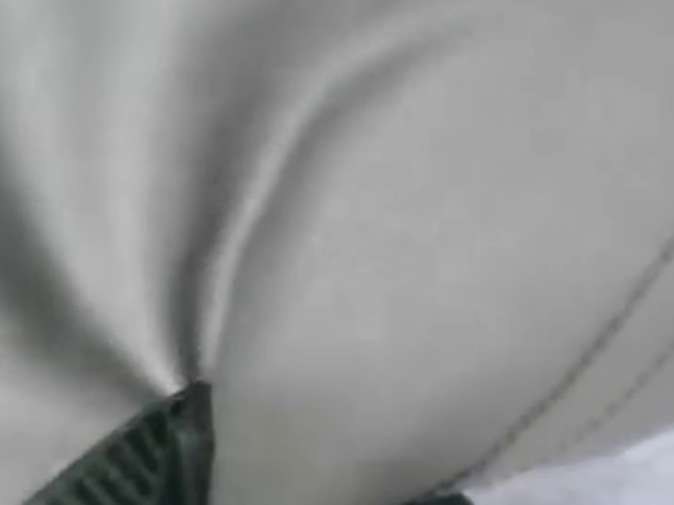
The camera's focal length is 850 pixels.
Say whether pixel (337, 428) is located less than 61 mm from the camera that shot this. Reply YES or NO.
NO
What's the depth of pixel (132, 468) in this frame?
approx. 128 mm
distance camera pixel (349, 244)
approx. 139 mm
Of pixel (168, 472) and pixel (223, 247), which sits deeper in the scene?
pixel (223, 247)
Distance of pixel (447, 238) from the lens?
approx. 138 mm
